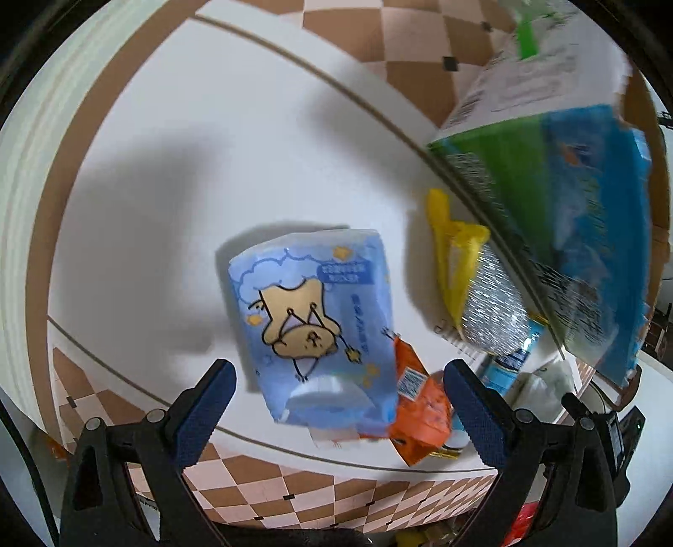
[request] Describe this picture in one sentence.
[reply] A wide-angle view from above shows a gripper over a round white table with a checkered border, holding a blue packet with a cartoon on it, an orange packet, a yellow and silver item and other packaging.
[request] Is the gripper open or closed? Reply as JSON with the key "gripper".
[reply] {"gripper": "open"}
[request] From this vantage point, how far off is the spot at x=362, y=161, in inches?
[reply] ~4.5 inches
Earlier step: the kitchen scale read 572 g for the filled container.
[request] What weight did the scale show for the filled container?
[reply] 572 g
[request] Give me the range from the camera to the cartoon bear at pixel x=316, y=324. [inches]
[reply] ~4.0 inches
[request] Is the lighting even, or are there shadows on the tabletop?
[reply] There are soft shadows on the white tabletop.
